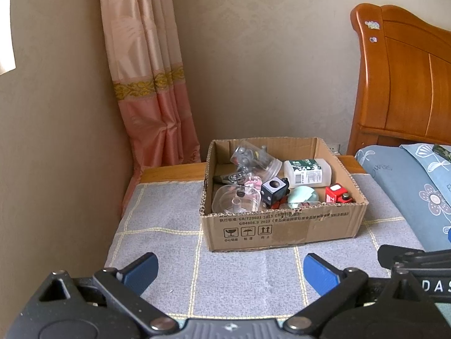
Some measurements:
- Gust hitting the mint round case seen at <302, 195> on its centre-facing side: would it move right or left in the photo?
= right
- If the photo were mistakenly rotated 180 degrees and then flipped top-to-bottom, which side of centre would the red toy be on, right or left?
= left
